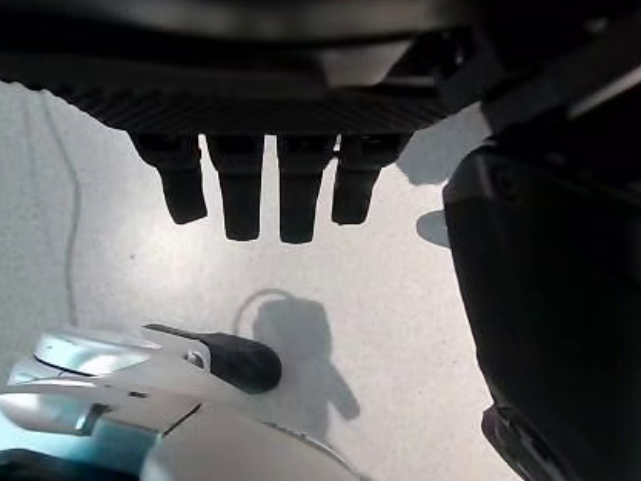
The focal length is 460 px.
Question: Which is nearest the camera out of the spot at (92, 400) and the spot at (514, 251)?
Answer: the spot at (514, 251)

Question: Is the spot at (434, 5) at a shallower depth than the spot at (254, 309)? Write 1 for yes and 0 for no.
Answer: 1

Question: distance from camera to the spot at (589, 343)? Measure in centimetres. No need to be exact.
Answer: 7 centimetres

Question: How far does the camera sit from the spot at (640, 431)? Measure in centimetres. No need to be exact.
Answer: 7 centimetres

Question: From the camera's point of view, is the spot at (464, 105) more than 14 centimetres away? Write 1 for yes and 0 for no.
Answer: 0

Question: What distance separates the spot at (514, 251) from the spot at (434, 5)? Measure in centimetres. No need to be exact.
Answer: 3 centimetres

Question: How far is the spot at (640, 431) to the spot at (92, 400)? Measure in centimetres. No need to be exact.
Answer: 12 centimetres

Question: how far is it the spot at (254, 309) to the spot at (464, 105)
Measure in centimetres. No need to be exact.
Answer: 52 centimetres

